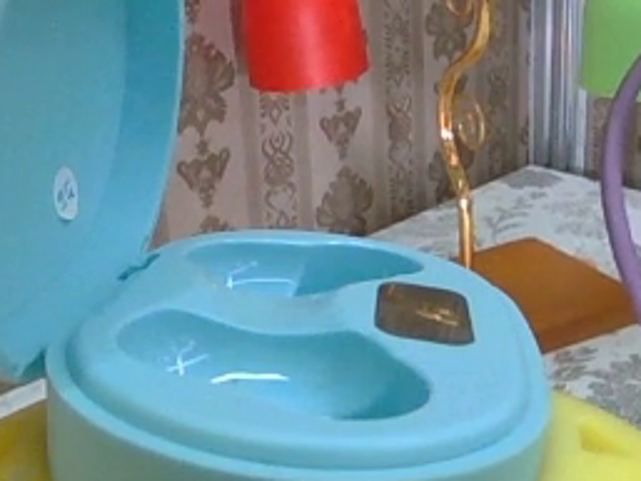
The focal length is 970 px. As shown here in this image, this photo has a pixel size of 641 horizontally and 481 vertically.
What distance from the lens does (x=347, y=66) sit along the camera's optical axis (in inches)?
25.21

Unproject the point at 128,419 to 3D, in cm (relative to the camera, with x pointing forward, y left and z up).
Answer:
(7.0, 1.4, -1.2)

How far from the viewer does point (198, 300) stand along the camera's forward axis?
0.09 m

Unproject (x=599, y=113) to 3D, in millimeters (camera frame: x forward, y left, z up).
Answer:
(966, -277, 127)

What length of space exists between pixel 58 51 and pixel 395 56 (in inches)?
29.43

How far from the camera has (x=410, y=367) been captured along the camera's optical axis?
3.14 inches

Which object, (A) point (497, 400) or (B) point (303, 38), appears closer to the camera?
(A) point (497, 400)

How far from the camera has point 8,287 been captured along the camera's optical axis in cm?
7.9

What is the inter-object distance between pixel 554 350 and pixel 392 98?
0.28 metres

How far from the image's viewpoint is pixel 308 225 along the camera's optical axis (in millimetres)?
794

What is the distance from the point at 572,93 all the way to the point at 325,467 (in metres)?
0.95

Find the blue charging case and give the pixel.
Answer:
(280,477)

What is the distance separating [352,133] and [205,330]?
0.73 metres

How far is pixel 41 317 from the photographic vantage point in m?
0.09

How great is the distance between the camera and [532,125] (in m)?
0.99

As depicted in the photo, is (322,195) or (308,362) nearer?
(308,362)

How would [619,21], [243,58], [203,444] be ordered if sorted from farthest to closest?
1. [243,58]
2. [619,21]
3. [203,444]

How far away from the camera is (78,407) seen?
71 millimetres
